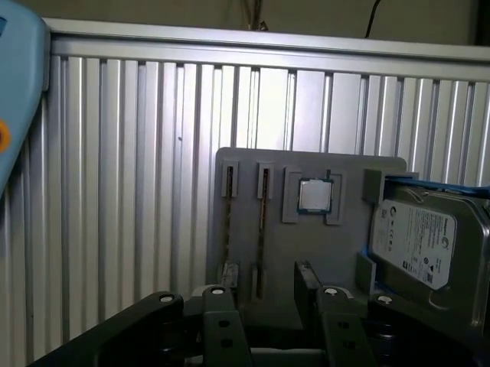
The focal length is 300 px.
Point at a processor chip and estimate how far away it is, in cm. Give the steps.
Location: (313, 196)
Edges: (313, 212), (317, 179)
Size in the image = sqrt((317 - 313)^2 + (212 - 179)^2) = 33 px
Physical size ≈ 3.4 cm
Depth = focal length * physical size / size in the image = 300 * 3.4 / 33 = 30.9 cm
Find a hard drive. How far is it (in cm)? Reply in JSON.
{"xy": [420, 245], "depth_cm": 24.3}
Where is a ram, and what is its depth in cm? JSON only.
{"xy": [262, 225], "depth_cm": 32.0}
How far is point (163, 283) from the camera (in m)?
0.336
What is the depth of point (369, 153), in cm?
32.9
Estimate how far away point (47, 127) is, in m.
0.316
